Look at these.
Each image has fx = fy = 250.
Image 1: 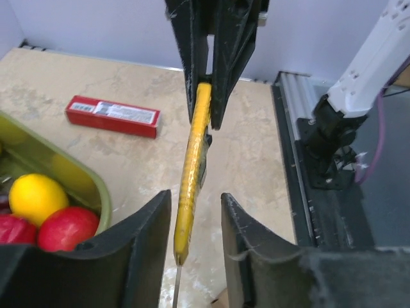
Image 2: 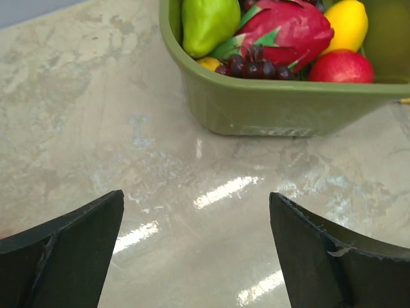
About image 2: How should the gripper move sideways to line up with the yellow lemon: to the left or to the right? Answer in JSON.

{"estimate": "right"}

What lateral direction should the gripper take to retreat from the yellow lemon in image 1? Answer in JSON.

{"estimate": "right"}

